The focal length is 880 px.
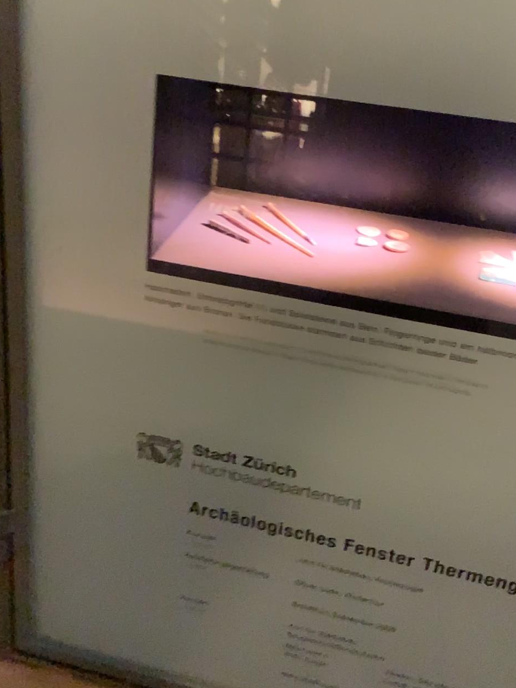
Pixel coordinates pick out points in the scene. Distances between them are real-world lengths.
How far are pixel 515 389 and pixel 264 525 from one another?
0.25 m

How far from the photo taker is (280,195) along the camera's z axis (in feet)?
2.86

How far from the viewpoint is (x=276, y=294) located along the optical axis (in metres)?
0.68

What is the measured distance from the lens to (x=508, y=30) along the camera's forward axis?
1.77 feet

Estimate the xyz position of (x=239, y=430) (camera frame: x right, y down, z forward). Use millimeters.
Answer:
(-16, 70, 727)

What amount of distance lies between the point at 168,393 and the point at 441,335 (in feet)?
0.74

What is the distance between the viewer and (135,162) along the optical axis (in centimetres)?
63

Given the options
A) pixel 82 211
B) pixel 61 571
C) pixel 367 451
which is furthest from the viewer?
pixel 61 571

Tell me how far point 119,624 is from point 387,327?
414mm

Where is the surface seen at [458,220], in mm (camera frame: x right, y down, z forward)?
(191, -118, 841)

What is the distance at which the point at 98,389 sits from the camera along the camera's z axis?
2.43 ft

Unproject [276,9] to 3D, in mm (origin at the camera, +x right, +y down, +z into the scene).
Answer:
(12, -218, 560)

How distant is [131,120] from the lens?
0.62 meters

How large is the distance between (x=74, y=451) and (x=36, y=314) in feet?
0.44

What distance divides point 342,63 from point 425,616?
47 centimetres

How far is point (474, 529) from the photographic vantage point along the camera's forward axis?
72 cm

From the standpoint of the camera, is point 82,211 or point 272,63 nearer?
point 272,63

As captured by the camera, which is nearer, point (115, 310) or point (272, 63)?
point (272, 63)

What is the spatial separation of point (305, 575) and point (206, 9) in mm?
479

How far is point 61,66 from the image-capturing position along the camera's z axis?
61 centimetres

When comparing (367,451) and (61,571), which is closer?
(367,451)

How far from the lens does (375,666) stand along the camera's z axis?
32.2 inches

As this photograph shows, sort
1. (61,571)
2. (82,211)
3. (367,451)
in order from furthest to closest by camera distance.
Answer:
(61,571) > (367,451) > (82,211)
